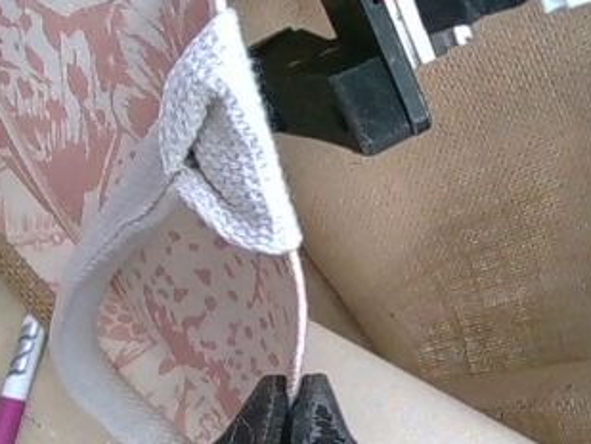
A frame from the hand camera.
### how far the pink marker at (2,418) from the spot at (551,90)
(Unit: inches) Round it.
10 inches

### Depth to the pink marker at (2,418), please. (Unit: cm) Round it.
31 centimetres

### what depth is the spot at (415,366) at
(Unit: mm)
407 millimetres

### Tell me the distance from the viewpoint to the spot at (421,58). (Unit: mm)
166 millimetres

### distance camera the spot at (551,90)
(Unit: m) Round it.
0.28 metres

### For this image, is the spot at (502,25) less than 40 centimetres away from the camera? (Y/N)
Y

